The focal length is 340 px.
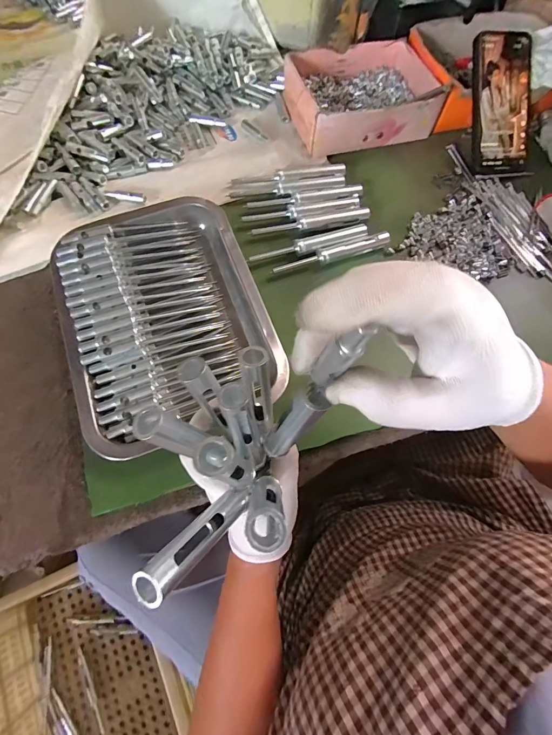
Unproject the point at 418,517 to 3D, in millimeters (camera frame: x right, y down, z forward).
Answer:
(162, 172, 390)

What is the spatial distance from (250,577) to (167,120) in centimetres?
55.7

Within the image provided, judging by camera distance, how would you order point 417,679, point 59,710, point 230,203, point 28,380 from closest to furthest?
point 417,679 < point 28,380 < point 230,203 < point 59,710

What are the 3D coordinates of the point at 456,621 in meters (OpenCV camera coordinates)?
(0.109, 0.154, 0.206)

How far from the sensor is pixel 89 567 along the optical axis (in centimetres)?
38.7

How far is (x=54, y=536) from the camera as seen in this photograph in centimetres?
29.4

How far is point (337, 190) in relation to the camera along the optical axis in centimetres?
42.4

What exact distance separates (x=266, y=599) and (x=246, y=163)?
1.599 ft

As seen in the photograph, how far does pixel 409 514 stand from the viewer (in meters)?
0.40

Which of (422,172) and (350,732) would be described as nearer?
(350,732)

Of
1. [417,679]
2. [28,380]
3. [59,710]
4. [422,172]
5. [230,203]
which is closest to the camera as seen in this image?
[417,679]

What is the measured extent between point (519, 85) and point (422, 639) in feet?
1.97

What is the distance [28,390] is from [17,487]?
95 millimetres

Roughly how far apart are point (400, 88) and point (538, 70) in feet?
0.55

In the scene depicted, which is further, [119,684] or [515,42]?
[119,684]

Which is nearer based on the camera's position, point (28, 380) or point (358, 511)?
point (28, 380)

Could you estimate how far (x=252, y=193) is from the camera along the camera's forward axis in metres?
0.42

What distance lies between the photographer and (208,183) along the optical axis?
43.0 centimetres

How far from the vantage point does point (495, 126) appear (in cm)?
43.8

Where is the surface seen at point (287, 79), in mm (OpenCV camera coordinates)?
(15, -385, 456)

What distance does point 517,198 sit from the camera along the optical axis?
44.2 centimetres

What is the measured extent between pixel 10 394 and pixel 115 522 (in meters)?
0.17

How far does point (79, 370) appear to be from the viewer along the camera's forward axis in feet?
1.03
